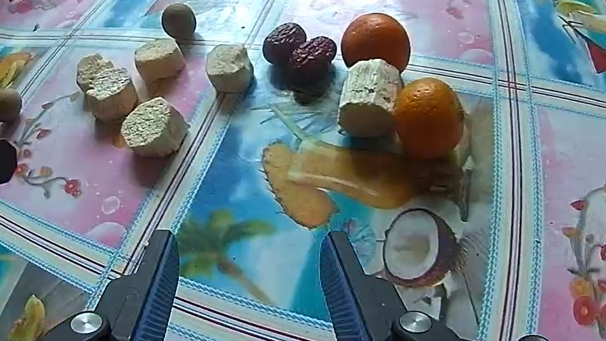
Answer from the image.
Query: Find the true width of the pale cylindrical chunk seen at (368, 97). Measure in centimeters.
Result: 2.3 centimeters or so.
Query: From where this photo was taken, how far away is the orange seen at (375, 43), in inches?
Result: Roughly 7.3 inches.
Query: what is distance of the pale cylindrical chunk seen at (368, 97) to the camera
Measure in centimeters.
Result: The pale cylindrical chunk seen at (368, 97) sits about 16.8 centimeters away.
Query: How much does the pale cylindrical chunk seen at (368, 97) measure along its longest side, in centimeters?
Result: My estimate is 3.6 centimeters.
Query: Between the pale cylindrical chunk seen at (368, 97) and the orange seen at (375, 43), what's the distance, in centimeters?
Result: Around 3.5 centimeters, point to point.
